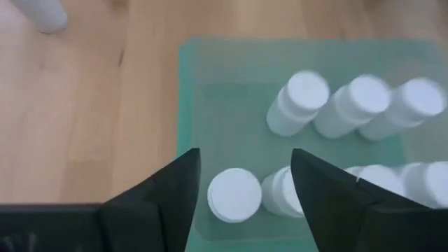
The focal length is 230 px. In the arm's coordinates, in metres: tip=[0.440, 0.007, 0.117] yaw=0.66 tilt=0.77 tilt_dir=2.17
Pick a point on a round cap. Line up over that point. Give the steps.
Round cap: at (234, 196)
Spot straight below the gripper: (234, 184)
Offset right in the picture: about 0.000 m
Offset up in the picture: about -0.009 m
Picture right, in the arm's axes = (cos(yaw), sin(yaw)) = (cos(0.66), sin(0.66)) = (0.790, 0.613)
Picture up, in the arm's axes = (-sin(yaw), cos(yaw)) = (-0.613, 0.790)
Move = offset right * picture right + offset up * picture up = 0.000 * (0.790, 0.613) + (-0.009) * (-0.613, 0.790) = (0.006, -0.007) m
New position = tip + move = (0.440, 0.007) + (0.006, -0.007) = (0.446, 0.000) m
Distance to move = sqrt(0.006^2 + (-0.007)^2) = 0.009 m
Lined up before the move (within 0.02 m)? 0.009 < 0.02, so yes
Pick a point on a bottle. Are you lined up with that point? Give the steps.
Bottle: at (302, 96)
Spot straight below the gripper: (234, 184)
Offset right in the picture: about 0.057 m
Offset up in the picture: about 0.071 m
Picture right, in the arm's axes = (cos(yaw), sin(yaw)) = (cos(0.66), sin(0.66)) = (0.790, 0.613)
Picture up, in the arm's axes = (-sin(yaw), cos(yaw)) = (-0.613, 0.790)
Move = offset right * picture right + offset up * picture up = 0.057 * (0.790, 0.613) + 0.071 * (-0.613, 0.790) = (0.002, 0.091) m
New position = tip + move = (0.440, 0.007) + (0.002, 0.091) = (0.442, 0.098) m
Distance to move = sqrt(0.002^2 + 0.091^2) = 0.091 m
Lined up (within 0.02 m)? 0.091 >= 0.02, so no
